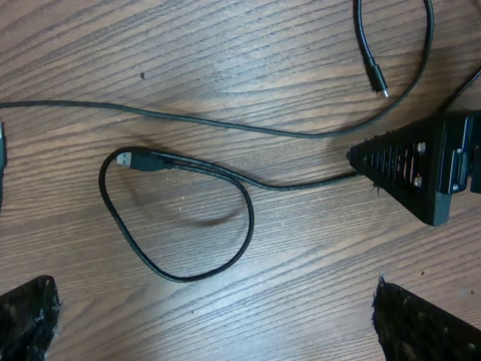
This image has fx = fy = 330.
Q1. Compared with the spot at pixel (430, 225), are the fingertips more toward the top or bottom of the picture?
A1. bottom

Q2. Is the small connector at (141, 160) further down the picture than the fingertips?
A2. no

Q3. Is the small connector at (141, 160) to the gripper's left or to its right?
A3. left

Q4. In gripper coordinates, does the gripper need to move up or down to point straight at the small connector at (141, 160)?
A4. down

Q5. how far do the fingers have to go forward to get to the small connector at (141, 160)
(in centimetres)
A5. 18.8

